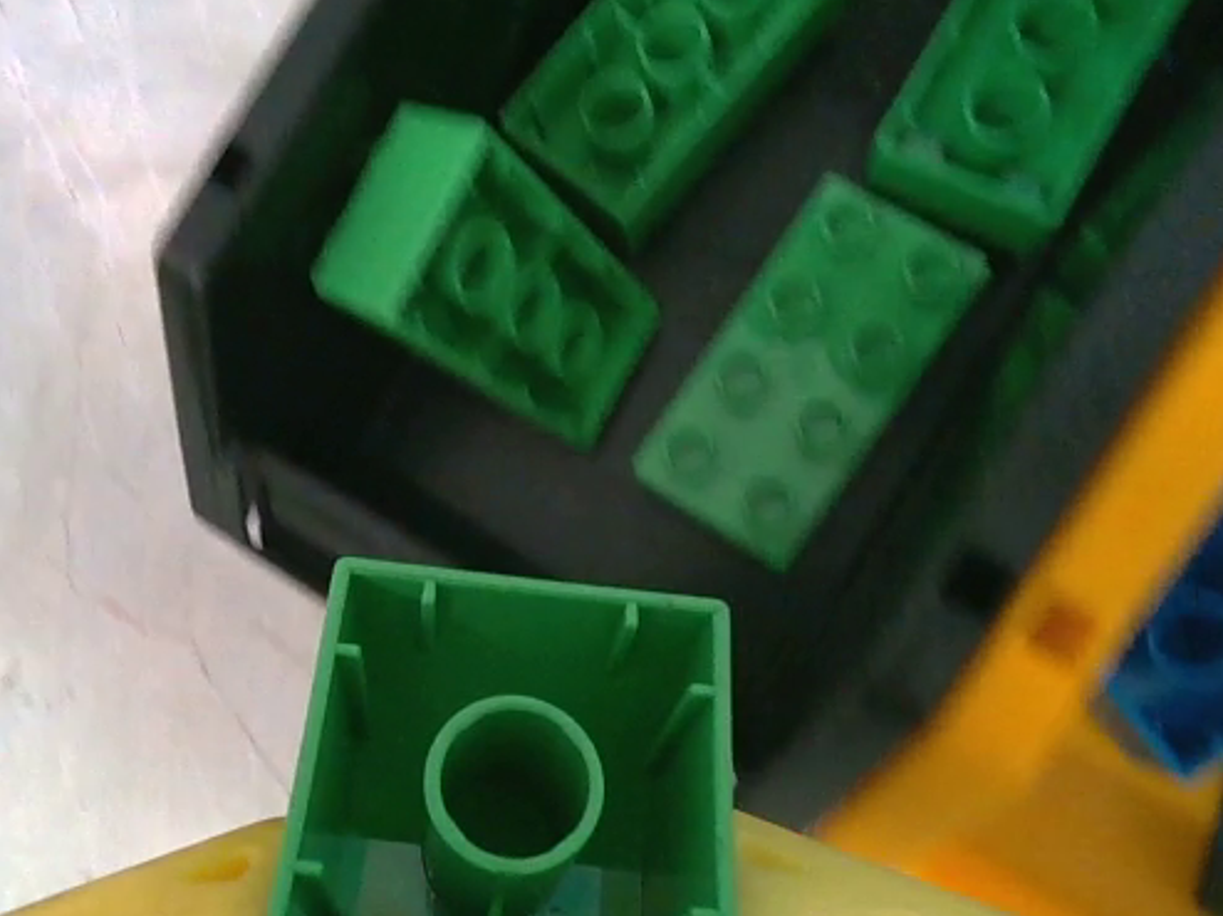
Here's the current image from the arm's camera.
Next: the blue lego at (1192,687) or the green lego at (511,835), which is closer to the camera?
The green lego
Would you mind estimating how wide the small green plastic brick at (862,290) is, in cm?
~3.2 cm
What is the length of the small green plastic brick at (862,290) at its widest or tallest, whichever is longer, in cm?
~6.4 cm
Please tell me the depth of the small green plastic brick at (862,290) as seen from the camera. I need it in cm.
~16.8 cm
